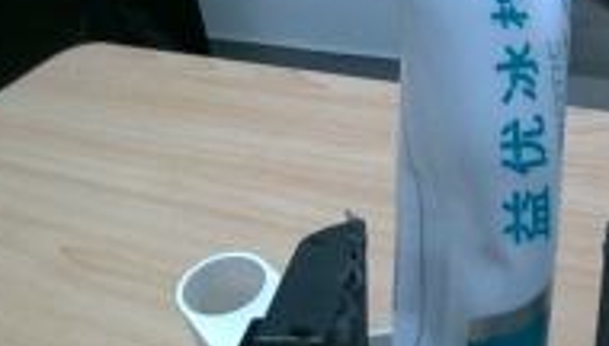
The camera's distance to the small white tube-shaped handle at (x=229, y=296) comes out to 6.7 inches.
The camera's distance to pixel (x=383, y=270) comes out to 11.6 inches.
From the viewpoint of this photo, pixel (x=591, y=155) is 13.1 inches away.
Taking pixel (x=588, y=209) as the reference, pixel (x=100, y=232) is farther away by 2.2 inches.
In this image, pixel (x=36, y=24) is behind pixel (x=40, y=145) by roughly 43.2 inches.
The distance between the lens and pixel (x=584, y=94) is 57.4 inches.
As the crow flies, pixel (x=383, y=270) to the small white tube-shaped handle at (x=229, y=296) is 5.4 inches.
